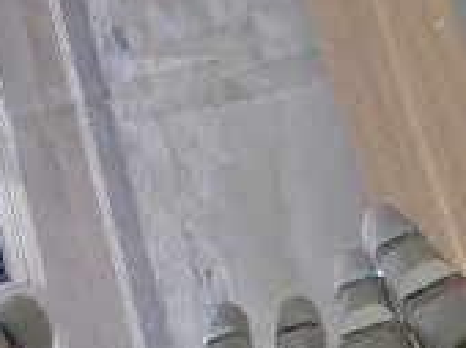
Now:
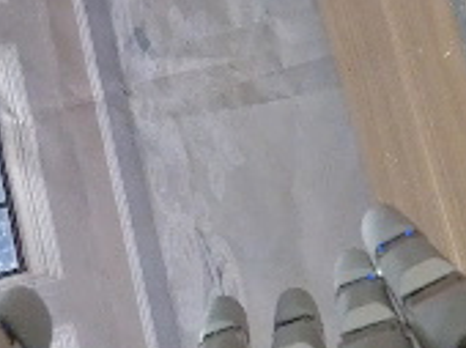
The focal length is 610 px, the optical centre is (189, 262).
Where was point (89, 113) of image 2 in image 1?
[69, 117]
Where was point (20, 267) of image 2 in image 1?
[1, 277]
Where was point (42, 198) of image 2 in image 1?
[23, 205]
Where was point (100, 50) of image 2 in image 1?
[78, 52]
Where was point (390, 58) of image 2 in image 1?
[378, 40]
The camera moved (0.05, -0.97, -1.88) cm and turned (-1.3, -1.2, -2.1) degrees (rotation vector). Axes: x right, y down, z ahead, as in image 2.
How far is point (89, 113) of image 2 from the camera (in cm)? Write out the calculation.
Match in image 1: (69, 117)
Lens distortion: small, but non-square pixels can throw off triangulation
Estimated depth: about 53.5 cm
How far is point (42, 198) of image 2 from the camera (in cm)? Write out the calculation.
Match in image 1: (23, 205)
Lens distortion: small, but non-square pixels can throw off triangulation
Estimated depth: about 53.1 cm
